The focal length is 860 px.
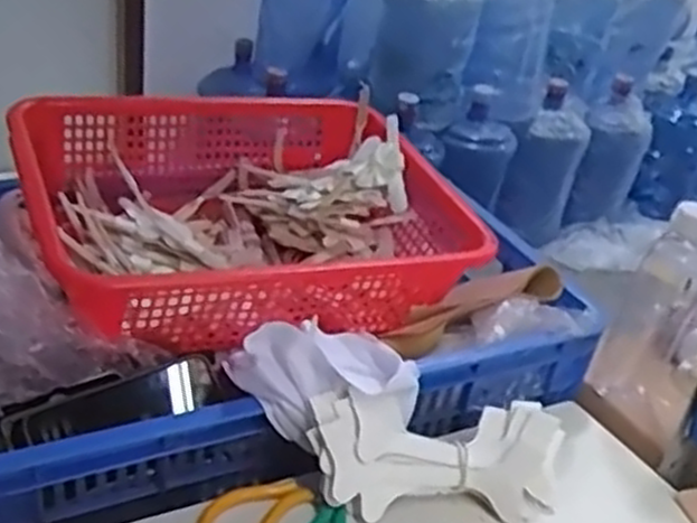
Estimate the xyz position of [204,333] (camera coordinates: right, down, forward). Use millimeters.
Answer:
(-126, 63, 741)

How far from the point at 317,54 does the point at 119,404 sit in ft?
5.48

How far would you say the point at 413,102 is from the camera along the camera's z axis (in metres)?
2.18

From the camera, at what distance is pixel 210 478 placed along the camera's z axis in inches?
26.79

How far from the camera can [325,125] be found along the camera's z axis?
0.99 meters

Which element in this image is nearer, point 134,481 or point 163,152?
point 134,481

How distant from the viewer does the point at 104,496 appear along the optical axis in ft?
2.08

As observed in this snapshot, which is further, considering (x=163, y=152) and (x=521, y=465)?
(x=163, y=152)

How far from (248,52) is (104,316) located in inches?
67.51

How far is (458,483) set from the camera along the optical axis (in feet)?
2.17

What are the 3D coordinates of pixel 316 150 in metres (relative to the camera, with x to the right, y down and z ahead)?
(-0.038, -0.129, 1.000)

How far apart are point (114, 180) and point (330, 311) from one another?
0.27 m

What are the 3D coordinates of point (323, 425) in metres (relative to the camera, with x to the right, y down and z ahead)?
(-0.019, 0.122, 0.640)

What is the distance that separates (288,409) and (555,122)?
1991mm

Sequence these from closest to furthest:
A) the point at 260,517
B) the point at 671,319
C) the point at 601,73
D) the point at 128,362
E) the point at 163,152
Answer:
the point at 260,517 < the point at 128,362 < the point at 671,319 < the point at 163,152 < the point at 601,73

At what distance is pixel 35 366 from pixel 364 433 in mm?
262

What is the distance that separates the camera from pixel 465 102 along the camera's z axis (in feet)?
7.45

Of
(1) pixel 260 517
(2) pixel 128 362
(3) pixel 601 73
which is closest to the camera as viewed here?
(1) pixel 260 517

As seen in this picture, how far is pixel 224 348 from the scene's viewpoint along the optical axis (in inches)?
30.24

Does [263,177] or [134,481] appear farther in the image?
[263,177]

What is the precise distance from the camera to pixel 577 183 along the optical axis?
8.352 ft

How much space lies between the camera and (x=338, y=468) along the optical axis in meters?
0.63

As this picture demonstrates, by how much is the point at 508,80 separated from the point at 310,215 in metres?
1.61
